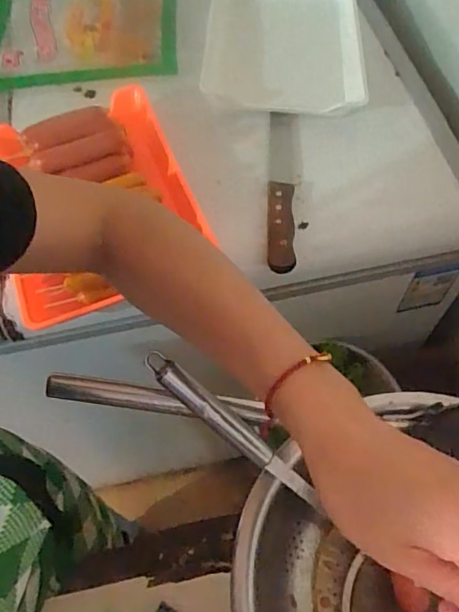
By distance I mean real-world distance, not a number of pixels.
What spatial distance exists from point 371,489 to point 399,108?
22.52 inches

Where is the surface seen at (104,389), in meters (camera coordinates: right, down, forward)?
(-0.091, 0.061, 0.382)

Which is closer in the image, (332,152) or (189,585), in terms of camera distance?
(189,585)

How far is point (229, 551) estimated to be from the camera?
500 millimetres

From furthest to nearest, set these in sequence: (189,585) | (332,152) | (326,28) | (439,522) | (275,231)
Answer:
(326,28) → (332,152) → (275,231) → (189,585) → (439,522)

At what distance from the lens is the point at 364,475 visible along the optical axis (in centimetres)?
25.2

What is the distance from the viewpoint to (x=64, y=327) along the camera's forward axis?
1.977 feet

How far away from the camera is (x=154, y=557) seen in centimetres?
51.0

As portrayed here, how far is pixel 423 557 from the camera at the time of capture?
0.237 metres

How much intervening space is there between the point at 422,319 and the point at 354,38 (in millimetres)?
491

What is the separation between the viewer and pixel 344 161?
64.2cm

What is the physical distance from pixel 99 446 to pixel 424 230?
0.786 metres

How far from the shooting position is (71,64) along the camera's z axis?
732 mm

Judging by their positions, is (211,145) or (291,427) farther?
(211,145)

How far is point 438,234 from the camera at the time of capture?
0.601 meters

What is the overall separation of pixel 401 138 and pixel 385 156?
1.57 inches

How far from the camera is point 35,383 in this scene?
2.911 ft

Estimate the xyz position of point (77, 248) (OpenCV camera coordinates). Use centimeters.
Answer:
(-9.5, -3.6, 32.6)

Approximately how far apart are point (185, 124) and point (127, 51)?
179 mm

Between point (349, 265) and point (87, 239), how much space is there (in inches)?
14.45

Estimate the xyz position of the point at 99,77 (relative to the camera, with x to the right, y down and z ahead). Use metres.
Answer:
(-0.184, -0.324, 0.735)

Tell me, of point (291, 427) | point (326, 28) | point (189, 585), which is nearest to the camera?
point (291, 427)

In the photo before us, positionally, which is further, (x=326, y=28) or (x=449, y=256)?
(x=326, y=28)
